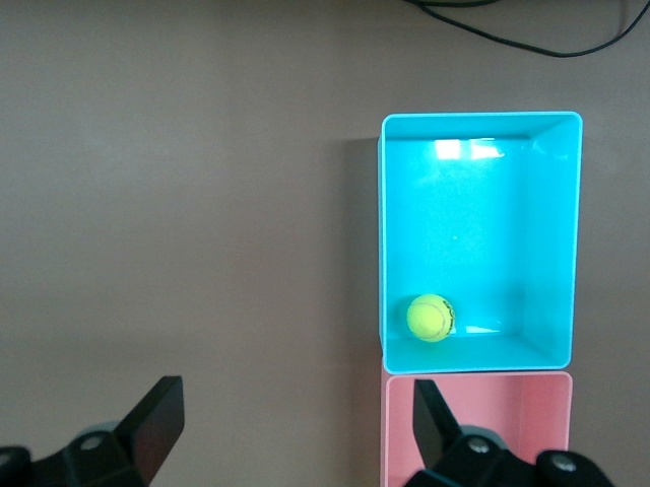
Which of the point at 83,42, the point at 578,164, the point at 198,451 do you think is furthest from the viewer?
the point at 198,451

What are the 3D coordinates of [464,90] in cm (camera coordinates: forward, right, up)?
(55.9, 19.6, 22.1)

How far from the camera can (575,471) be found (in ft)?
0.303

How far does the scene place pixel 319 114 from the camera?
0.558m

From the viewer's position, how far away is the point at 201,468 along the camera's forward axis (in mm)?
607

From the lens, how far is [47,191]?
56.1 cm

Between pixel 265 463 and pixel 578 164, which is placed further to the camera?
pixel 265 463

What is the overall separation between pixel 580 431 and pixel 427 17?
669 millimetres

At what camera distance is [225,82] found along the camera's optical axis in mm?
551

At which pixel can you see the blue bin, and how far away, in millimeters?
[476,122], 497 millimeters

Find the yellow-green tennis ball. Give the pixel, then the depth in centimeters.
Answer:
[429, 317], 53.6 centimeters

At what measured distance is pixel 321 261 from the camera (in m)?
0.579

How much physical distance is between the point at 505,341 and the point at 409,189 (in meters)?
0.265

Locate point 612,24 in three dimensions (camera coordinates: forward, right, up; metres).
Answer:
(0.553, 0.404, 0.313)

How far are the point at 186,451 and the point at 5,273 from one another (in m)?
0.379

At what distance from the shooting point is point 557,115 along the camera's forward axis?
0.471 m

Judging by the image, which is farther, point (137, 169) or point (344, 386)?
point (344, 386)

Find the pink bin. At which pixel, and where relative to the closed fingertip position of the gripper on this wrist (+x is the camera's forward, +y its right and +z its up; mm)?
(488, 391), offset (441, 259, -166)

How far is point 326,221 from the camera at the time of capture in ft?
1.882

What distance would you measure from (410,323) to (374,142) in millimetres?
262
